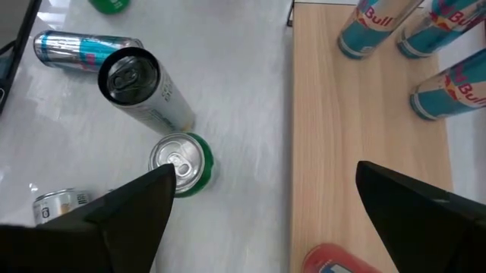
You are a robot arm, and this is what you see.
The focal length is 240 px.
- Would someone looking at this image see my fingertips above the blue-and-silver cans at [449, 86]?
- no
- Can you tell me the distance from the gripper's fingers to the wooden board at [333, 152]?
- 23 centimeters
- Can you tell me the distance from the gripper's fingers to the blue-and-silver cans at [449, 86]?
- 26 centimeters
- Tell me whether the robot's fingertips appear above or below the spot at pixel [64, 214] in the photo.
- above
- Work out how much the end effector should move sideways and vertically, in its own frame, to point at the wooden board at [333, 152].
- right by 10 centimeters, then down by 7 centimeters
